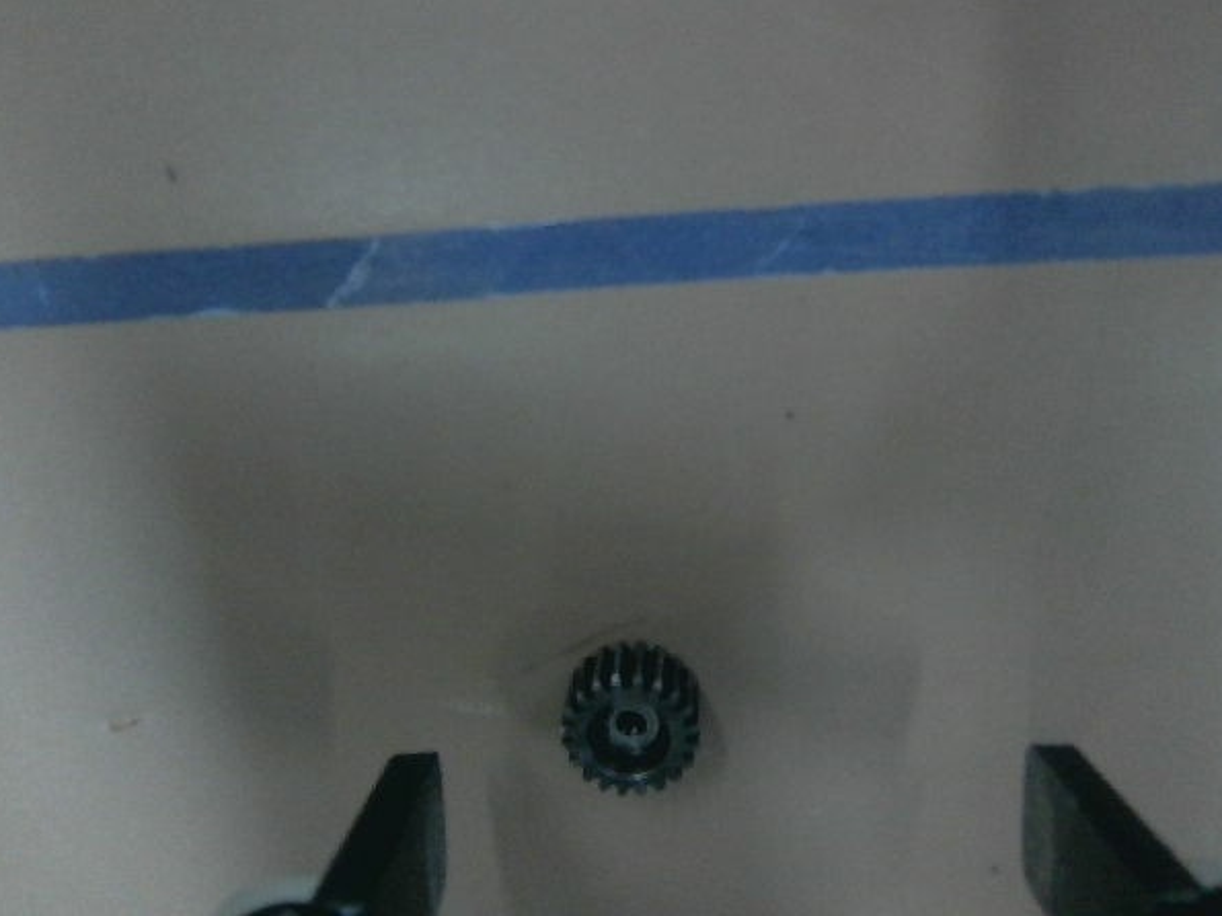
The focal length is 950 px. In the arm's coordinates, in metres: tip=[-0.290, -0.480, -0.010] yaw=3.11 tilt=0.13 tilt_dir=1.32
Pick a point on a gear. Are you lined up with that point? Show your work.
Gear: pixel (631, 732)
Going straight down, the gripper lands at: (726, 763)
Gap right in the picture ≈ -0.015 m
Gap up in the picture ≈ 0.010 m
Picture right, in the arm's axes = (cos(yaw), sin(yaw)) = (cos(3.11), sin(3.11)) = (-1.000, 0.032)
Picture up, in the arm's axes = (-sin(yaw), cos(yaw)) = (-0.032, -1.000)
Move = gap right × picture right + gap up × picture up = -0.015 × (-1.000, 0.032) + 0.010 × (-0.032, -1.000) = (0.015, -0.010) m
Goal = tip + move = (-0.290, -0.480) + (0.015, -0.010) = (-0.275, -0.490) m
Distance to move = √(0.015² + (-0.010)²) = 0.018 m
Lined up (within 0.02 m)? 0.018 < 0.02, so yes
